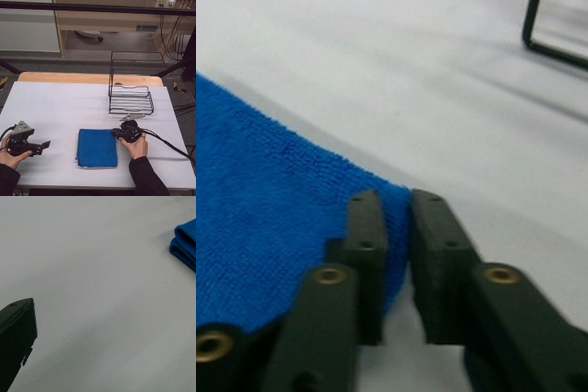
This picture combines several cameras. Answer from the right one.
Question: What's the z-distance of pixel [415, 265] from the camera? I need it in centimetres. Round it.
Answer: Its depth is about 9 centimetres.

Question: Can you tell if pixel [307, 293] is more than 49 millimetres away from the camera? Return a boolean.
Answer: True

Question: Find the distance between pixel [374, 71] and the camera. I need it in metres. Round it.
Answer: It's roughly 0.17 metres from the lens.

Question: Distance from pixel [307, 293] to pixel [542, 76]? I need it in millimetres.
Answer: ~143 millimetres

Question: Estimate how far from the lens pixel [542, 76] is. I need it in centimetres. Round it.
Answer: 16 centimetres from the camera.

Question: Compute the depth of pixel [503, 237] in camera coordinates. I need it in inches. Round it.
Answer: Its depth is about 5 inches.

